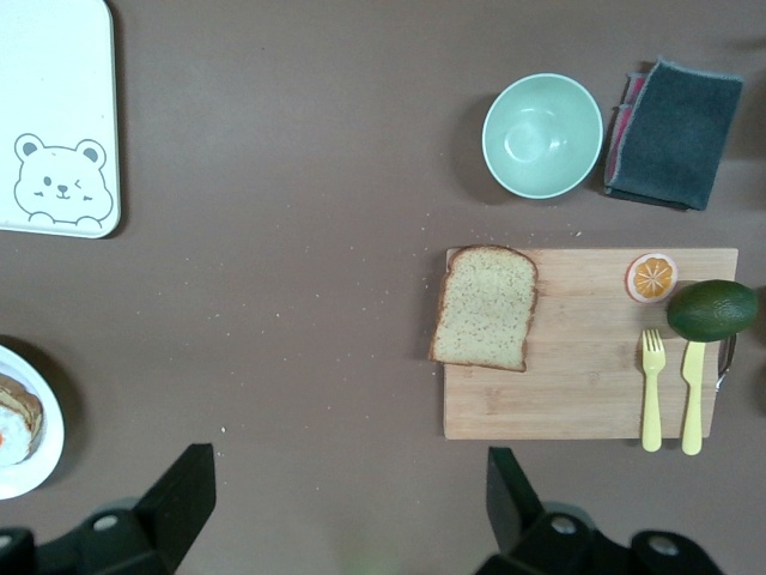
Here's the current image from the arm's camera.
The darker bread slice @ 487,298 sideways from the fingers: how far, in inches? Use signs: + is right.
+5.0
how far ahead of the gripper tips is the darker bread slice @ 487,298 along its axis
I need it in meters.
0.357
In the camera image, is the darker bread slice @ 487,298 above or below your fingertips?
above
